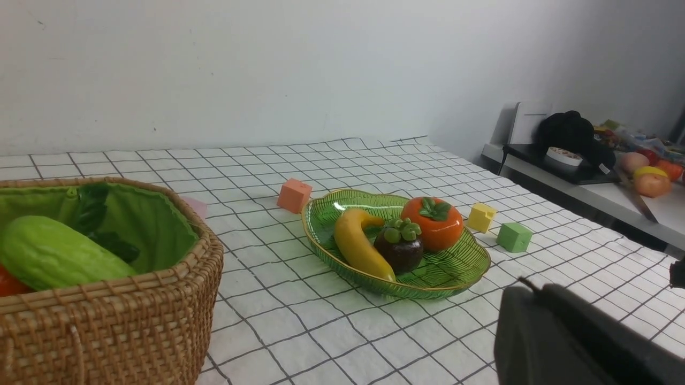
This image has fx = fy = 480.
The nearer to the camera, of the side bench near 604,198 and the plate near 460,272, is the plate.
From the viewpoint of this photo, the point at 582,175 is 127.2 cm away.
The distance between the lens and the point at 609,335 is 9.2 cm.
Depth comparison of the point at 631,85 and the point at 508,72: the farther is the point at 631,85.
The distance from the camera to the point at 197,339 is 34.8 cm.
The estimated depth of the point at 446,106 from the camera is 121.7 cm.
